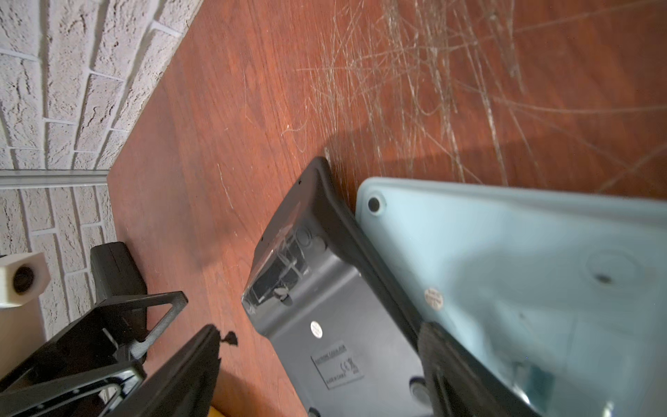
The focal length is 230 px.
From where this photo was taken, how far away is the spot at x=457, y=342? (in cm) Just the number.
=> 8.2
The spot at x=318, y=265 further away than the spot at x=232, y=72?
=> no
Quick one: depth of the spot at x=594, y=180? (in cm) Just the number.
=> 8.9
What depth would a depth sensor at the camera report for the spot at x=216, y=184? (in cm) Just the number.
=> 27.0
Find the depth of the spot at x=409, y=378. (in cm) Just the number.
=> 10.7
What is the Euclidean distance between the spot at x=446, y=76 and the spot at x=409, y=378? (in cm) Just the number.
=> 13.6
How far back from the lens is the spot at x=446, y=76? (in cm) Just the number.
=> 11.6
